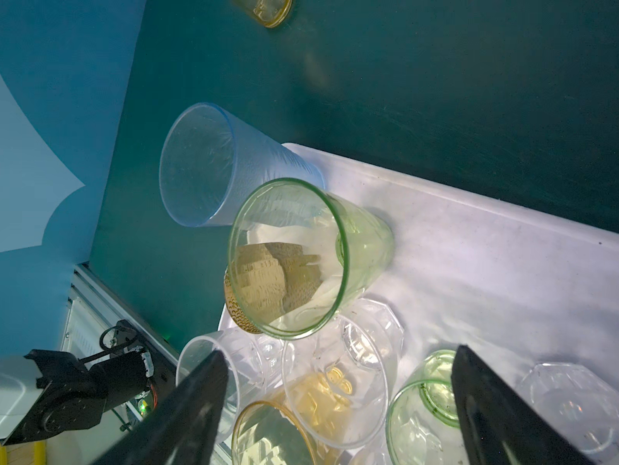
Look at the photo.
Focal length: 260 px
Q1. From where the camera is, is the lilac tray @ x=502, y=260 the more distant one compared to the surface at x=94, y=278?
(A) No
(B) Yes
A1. A

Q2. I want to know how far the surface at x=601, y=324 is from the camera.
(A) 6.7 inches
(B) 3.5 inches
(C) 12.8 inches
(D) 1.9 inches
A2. A

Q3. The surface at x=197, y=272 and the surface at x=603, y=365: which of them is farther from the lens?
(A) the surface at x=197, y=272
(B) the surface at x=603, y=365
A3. A

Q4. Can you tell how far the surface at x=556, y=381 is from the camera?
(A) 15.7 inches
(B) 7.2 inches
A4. B

